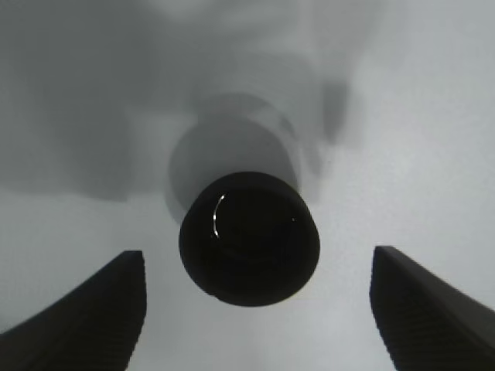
Compute the depth of the teacup in camera coordinates. (Unit: cm) -> 17.4
Please work out how wide the teacup is. (Unit: cm) -> 5.6
